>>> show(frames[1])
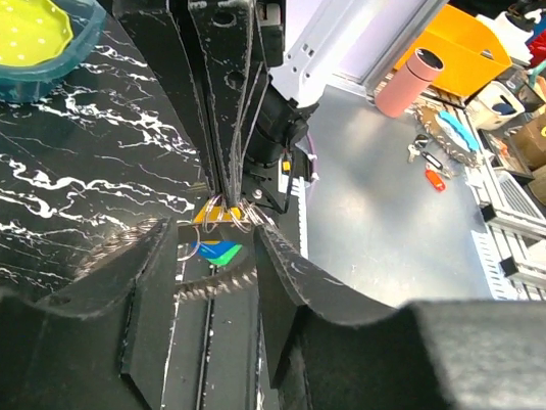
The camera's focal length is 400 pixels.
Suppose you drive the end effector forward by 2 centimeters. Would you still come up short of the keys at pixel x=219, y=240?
yep

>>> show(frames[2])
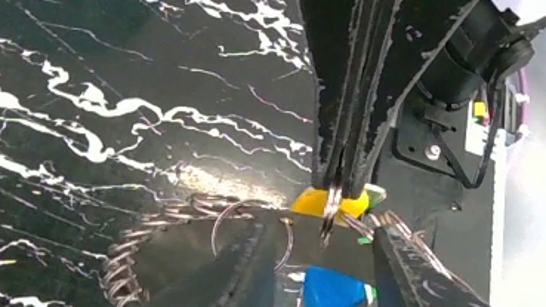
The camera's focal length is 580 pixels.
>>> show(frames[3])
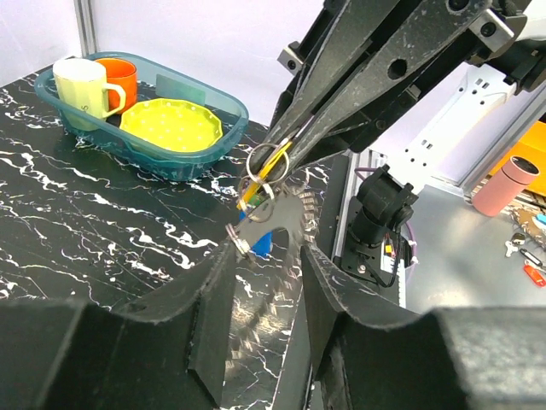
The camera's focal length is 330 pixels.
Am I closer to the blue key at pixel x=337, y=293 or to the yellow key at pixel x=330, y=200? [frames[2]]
the yellow key

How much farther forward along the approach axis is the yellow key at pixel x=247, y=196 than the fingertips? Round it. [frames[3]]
2 centimeters

